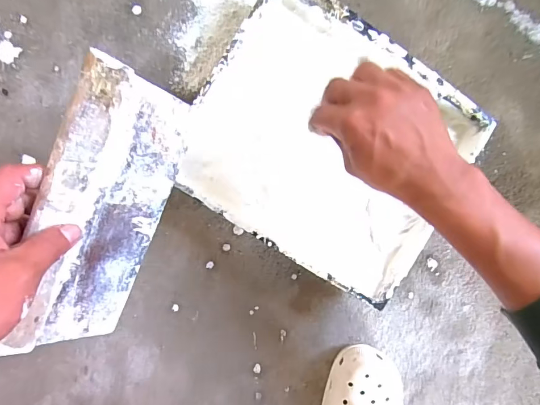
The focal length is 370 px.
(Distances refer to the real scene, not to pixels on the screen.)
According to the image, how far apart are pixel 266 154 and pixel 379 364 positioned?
1.047 feet

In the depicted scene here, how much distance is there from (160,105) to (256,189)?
0.17m

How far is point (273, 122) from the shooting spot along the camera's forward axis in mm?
466

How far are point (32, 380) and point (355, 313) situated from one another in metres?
0.44

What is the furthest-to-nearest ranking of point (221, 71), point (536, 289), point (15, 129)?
1. point (15, 129)
2. point (221, 71)
3. point (536, 289)

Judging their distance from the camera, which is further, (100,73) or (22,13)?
(22,13)

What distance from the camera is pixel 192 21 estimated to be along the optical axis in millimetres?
515

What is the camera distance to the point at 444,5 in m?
0.54

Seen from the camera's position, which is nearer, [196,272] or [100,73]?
[100,73]

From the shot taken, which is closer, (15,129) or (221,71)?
(221,71)

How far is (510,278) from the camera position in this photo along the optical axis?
26.6 cm

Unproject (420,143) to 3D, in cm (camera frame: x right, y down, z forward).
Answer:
(12.0, -4.5, 28.9)

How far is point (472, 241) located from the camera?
0.28m

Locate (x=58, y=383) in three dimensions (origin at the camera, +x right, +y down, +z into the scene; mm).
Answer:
(-280, 243, 487)

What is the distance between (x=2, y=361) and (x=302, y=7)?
59.5 centimetres

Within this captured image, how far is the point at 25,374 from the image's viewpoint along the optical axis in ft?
1.59

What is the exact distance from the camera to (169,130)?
0.35 m

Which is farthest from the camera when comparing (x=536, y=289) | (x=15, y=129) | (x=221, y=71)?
(x=15, y=129)

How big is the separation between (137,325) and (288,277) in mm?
214

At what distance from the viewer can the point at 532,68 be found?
1.798ft

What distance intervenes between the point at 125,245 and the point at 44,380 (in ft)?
0.92

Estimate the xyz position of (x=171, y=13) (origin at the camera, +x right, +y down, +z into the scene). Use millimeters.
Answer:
(-123, -239, 515)

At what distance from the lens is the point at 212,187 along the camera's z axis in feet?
1.53
